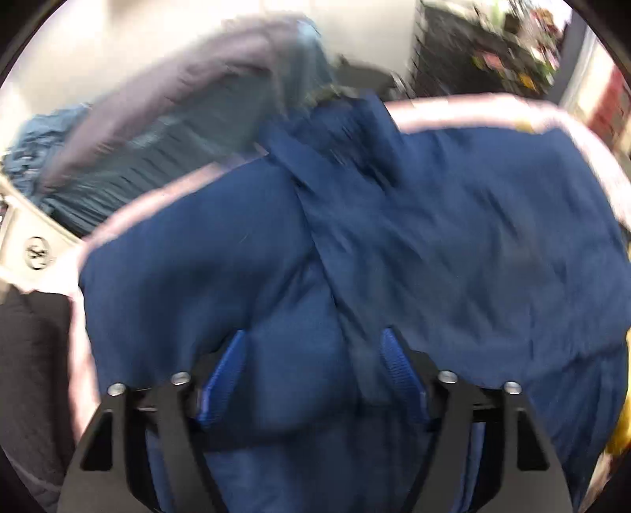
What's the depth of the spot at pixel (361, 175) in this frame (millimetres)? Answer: That's 236 mm.
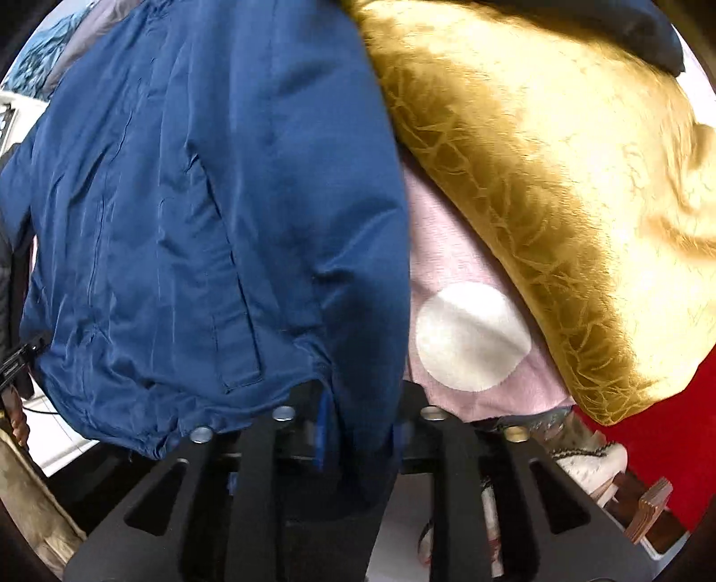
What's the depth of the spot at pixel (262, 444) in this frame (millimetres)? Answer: That's 65 mm.
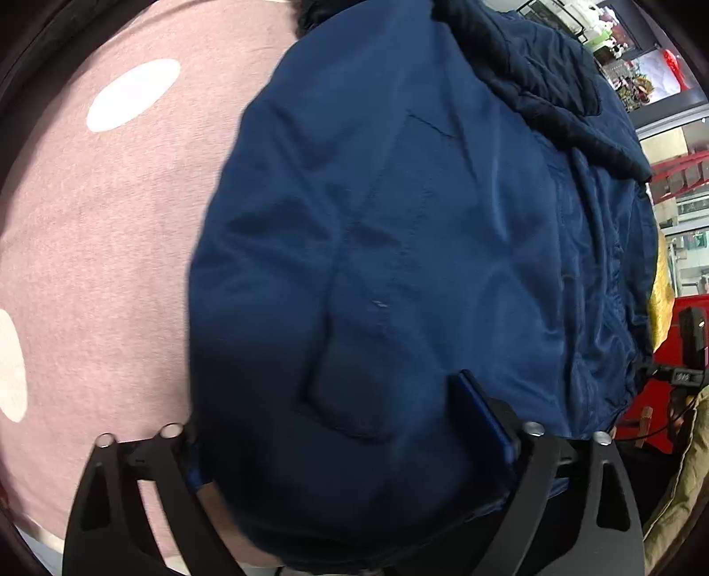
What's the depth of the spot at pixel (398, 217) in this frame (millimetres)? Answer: That's 115 mm.
